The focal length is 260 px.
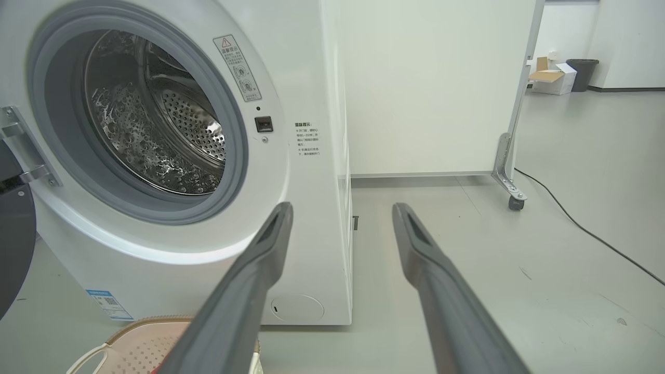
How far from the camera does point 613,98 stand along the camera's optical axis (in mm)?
2121

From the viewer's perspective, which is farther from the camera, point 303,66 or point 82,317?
point 82,317

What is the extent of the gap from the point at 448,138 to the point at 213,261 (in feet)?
2.914

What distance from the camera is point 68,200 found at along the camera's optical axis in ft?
1.427

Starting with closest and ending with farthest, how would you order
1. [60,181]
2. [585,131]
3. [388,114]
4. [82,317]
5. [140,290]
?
1. [60,181]
2. [140,290]
3. [82,317]
4. [388,114]
5. [585,131]

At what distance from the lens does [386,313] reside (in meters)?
0.601

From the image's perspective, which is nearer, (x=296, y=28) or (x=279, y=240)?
(x=279, y=240)

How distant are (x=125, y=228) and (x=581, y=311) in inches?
38.09

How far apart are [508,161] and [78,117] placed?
124.2 centimetres

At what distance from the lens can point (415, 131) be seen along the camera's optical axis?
0.947 meters

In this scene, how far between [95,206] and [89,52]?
254 mm

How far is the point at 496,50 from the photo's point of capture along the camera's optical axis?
78.9 centimetres

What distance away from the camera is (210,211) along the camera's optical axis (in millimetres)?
423

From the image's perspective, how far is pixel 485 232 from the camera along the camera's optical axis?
2.650 feet

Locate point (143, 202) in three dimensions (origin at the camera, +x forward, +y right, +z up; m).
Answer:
(0.445, -0.336, 0.005)

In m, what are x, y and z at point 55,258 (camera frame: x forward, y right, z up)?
(0.880, -1.014, -0.196)

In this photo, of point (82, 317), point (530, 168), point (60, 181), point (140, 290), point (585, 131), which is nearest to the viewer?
point (60, 181)

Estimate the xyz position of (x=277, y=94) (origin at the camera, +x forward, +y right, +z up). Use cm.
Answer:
(31.1, -6.7, 13.6)

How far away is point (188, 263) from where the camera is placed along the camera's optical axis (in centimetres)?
46.8

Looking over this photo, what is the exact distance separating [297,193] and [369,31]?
70.3 centimetres

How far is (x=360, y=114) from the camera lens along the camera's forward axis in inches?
36.83

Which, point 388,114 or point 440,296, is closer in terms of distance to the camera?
point 440,296

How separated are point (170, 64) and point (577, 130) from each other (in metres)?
2.144
